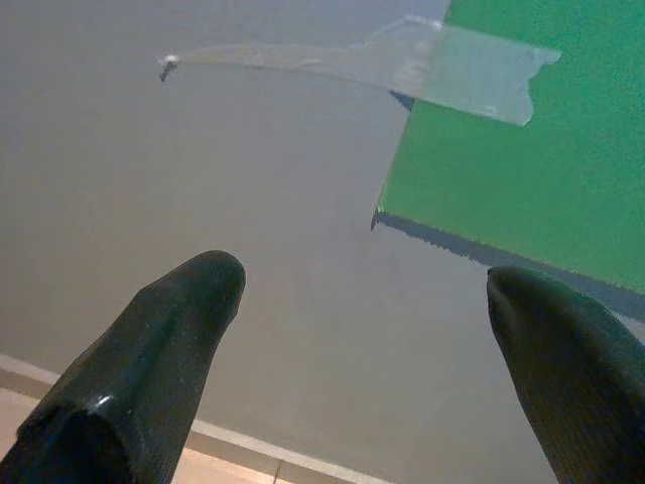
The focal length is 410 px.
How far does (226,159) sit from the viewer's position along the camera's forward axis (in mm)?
301

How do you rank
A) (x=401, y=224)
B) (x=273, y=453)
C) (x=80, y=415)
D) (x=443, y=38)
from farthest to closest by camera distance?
(x=273, y=453)
(x=401, y=224)
(x=443, y=38)
(x=80, y=415)

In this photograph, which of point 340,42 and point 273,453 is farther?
point 273,453

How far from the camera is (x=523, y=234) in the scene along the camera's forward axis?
27.8 cm

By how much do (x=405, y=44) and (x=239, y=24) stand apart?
9.8 cm

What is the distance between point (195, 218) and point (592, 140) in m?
0.293

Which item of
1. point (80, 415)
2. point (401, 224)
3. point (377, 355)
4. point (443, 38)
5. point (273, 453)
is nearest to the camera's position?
point (80, 415)

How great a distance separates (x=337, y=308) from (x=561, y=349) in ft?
1.052

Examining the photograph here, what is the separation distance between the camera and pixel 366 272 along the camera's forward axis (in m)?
0.346

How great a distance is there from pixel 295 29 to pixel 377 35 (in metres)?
0.047

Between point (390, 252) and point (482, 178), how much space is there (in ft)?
0.311

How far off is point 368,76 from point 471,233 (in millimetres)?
131

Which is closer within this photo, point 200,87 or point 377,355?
point 200,87

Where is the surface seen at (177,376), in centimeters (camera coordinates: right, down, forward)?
(-2.5, 2.2, 6.8)

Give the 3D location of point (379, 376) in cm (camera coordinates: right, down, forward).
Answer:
(6.1, 14.8, 45.2)

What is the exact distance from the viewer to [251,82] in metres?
0.258

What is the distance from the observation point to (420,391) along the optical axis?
45.3 cm

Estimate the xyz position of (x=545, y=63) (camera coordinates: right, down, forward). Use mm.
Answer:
(116, -95, 210)

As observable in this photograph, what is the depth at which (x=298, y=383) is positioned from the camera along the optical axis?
501 millimetres

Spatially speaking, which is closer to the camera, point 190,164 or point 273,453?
point 190,164

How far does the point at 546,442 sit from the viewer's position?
75mm

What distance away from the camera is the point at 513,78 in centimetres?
21.8

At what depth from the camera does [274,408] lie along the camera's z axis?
56.8 centimetres
